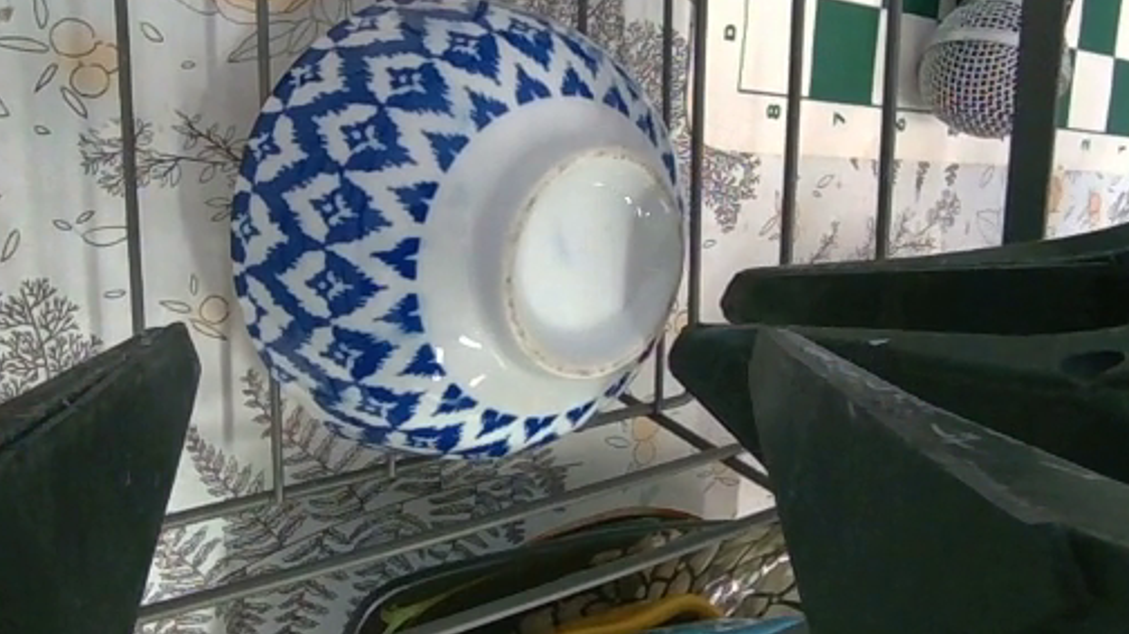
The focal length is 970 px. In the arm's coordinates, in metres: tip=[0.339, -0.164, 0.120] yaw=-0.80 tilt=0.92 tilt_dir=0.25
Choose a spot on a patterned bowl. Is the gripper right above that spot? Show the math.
Patterned bowl: at (455, 216)
Spot straight below the gripper: (316, 292)
Gap right in the image ≈ 0.021 m
Gap up in the image ≈ 0.016 m
Image right, in the arm's axes = (cos(yaw), sin(yaw)) = (cos(-0.80), sin(-0.80)) = (0.697, -0.717)
Image up, in the arm's axes = (-sin(yaw), cos(yaw)) = (0.717, 0.697)
Move = gap right × image right + gap up × image up = 0.021 × (0.697, -0.717) + 0.016 × (0.717, 0.697) = (0.026, -0.004) m
New position = tip + move = (0.339, -0.164) + (0.026, -0.004) = (0.365, -0.168) m
Length of the move = √(0.026² + (-0.004)²) = 0.026 m
Lined up (within 0.02 m)? 0.026 ≥ 0.02, so no
